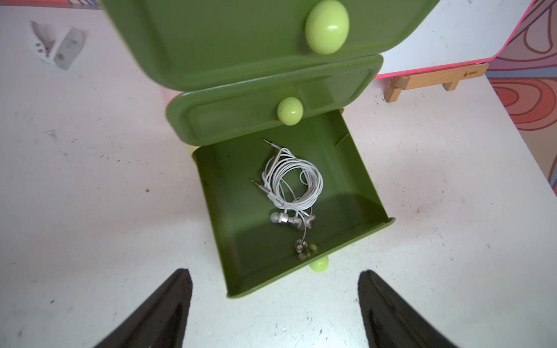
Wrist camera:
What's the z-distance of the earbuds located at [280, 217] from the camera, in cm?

Relative to the camera, the earbuds located at [280, 217] sits at a depth of 25.1 centimetres.

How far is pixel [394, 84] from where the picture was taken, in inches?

Along the camera's viewing axis, pixel [394, 84] is 13.5 inches out.

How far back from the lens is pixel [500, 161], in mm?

In camera coordinates, pixel [500, 161] has a depth of 370 millimetres.

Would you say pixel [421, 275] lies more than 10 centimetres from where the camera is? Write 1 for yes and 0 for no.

1

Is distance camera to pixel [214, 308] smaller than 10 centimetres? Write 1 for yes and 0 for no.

0

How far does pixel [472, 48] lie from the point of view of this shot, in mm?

Pixel [472, 48] lies at roughly 332 millimetres from the camera.

